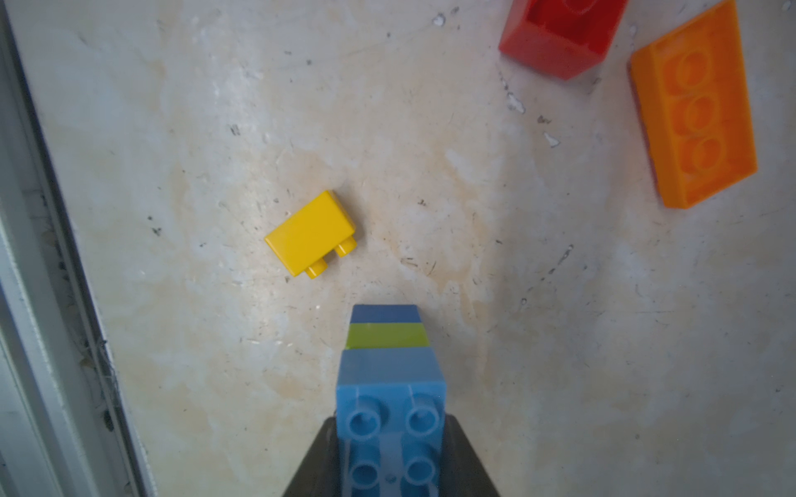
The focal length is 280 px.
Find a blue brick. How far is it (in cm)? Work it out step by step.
Location: (391, 382)
Opposite edges: (336, 422), (443, 422)
Span in the image = 443 − 336 = 107 px
True span ≈ 3.1 cm
Distance = focal length × true span / span in the image = 280 × 3.1 / 107 = 8.1 cm
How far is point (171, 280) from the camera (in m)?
0.128
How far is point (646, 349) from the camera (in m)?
0.148
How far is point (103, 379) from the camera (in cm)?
14.4
